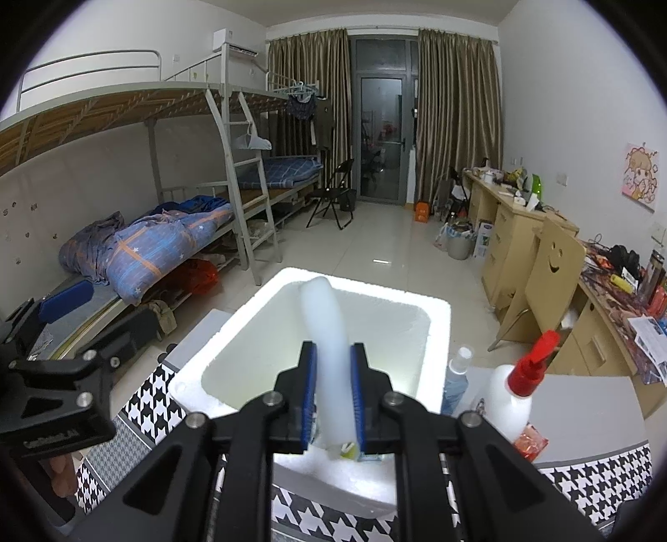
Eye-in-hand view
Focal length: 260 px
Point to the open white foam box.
(438, 334)

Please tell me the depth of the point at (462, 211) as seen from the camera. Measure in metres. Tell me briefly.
The point at (462, 211) appears at a camera distance of 2.51 m.

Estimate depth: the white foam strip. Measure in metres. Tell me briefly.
Seen from the camera, the white foam strip lies at a depth of 0.13 m.

